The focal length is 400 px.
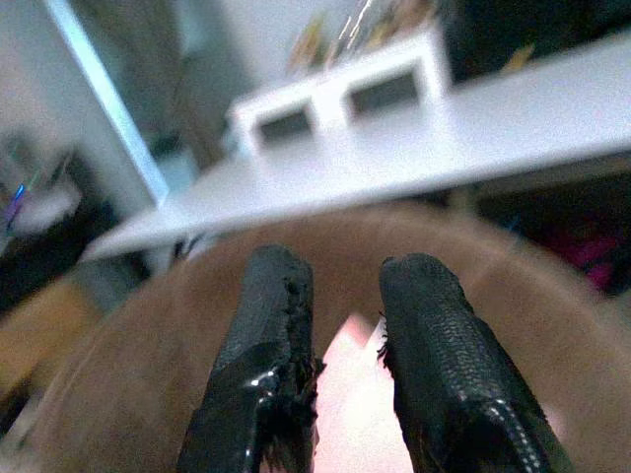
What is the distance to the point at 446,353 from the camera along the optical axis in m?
0.062

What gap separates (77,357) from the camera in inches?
25.33

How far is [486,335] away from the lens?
6.5cm

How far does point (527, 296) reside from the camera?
360mm

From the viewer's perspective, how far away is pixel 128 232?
1009mm

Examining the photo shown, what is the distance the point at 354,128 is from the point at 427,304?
1079 millimetres

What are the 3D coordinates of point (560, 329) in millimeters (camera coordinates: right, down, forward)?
(197, 77, 326)

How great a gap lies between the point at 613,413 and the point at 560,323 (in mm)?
75

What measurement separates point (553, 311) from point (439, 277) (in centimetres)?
31.9

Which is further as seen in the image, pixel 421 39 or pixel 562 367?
pixel 421 39

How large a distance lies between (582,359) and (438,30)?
101.0 centimetres

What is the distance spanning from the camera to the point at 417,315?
71 mm

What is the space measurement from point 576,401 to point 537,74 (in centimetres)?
80.5

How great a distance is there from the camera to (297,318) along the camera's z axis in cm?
6.9

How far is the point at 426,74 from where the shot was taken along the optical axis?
1.046 m

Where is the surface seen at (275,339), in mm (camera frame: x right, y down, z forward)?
(-7, 17, 64)

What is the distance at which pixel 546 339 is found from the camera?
1.068 feet

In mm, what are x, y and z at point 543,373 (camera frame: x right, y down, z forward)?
(175, 108, 310)

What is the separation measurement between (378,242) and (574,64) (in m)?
0.676
